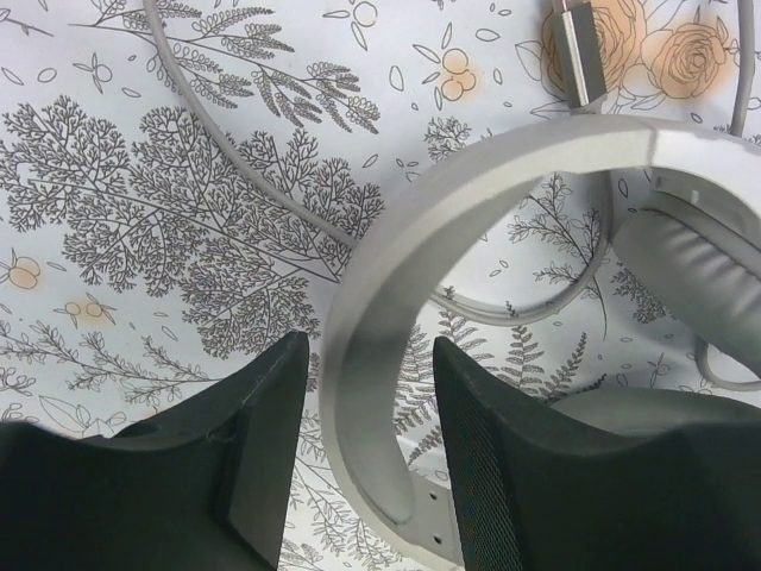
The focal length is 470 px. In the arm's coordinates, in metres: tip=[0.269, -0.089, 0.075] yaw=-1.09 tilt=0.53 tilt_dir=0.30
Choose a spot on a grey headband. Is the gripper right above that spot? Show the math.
Grey headband: at (476, 179)
Spot straight below the gripper: (354, 283)
Error right in the image ≈ 0.029 m
Error up in the image ≈ 0.053 m
Image right, in the arm's axes = (cos(yaw), sin(yaw)) = (cos(-1.09), sin(-1.09)) = (0.462, -0.887)
Image up, in the arm's axes = (-sin(yaw), cos(yaw)) = (0.887, 0.462)
Move = error right × image right + error up × image up = 0.029 × (0.462, -0.887) + 0.053 × (0.887, 0.462) = (0.060, -0.001) m
Goal = tip + move = (0.269, -0.089) + (0.060, -0.001) = (0.329, -0.090) m
Distance to move = √(0.060² + (-0.001)²) = 0.060 m
Lined up (within 0.02 m)? 0.060 ≥ 0.02, so no
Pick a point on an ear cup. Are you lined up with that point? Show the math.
Ear cup: at (702, 274)
Spot straight below the gripper: (354, 283)
Error right in the image ≈ 0.103 m
Error up in the image ≈ 0.024 m
Image right, in the arm's axes = (cos(yaw), sin(yaw)) = (cos(-1.09), sin(-1.09)) = (0.462, -0.887)
Image up, in the arm's axes = (-sin(yaw), cos(yaw)) = (0.887, 0.462)
Move = error right × image right + error up × image up = 0.103 × (0.462, -0.887) + 0.024 × (0.887, 0.462) = (0.069, -0.080) m
Goal = tip + move = (0.269, -0.089) + (0.069, -0.080) = (0.338, -0.169) m
Distance to move = √(0.069² + (-0.080)²) = 0.106 m
Lined up (within 0.02 m)? 0.106 ≥ 0.02, so no
